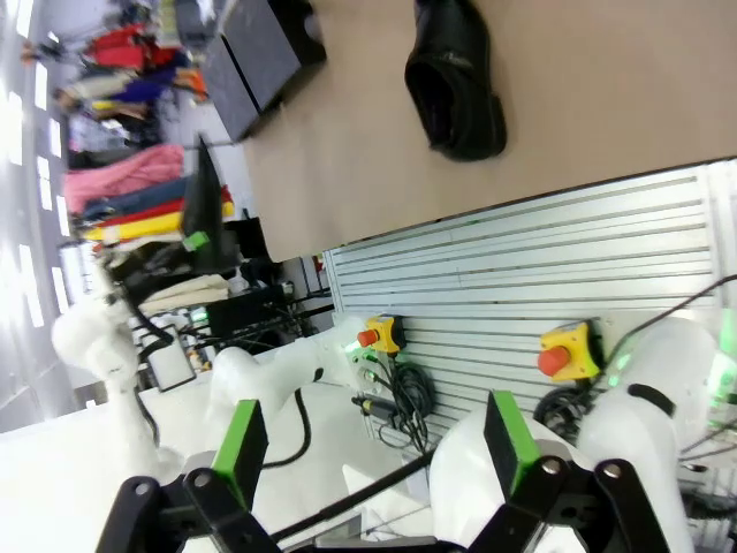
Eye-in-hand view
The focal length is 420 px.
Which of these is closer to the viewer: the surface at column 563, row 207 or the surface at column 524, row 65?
the surface at column 524, row 65
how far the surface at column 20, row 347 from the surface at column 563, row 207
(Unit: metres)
4.88 m
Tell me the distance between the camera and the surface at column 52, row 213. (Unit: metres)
3.86 m
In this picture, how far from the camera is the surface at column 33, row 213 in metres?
3.67 m
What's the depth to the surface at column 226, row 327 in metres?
3.22 m
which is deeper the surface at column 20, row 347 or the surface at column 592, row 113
the surface at column 20, row 347
